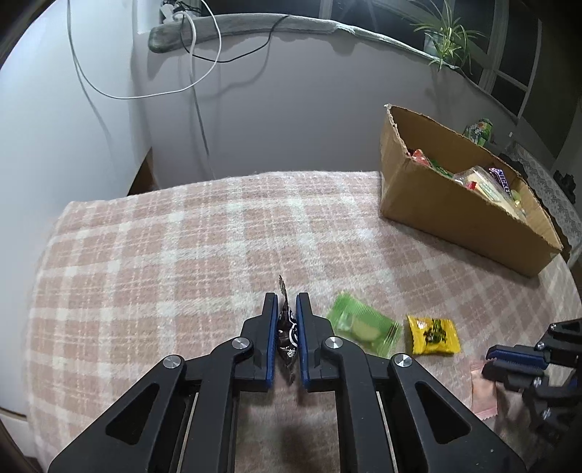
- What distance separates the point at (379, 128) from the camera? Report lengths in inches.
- 22.6 in
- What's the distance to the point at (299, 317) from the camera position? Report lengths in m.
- 0.097 m
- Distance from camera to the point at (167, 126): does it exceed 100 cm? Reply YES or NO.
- NO
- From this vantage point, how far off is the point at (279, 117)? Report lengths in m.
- 0.509 m
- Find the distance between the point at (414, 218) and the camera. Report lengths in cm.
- 16.1 cm
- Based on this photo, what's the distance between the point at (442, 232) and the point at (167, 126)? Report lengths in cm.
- 59.5 cm
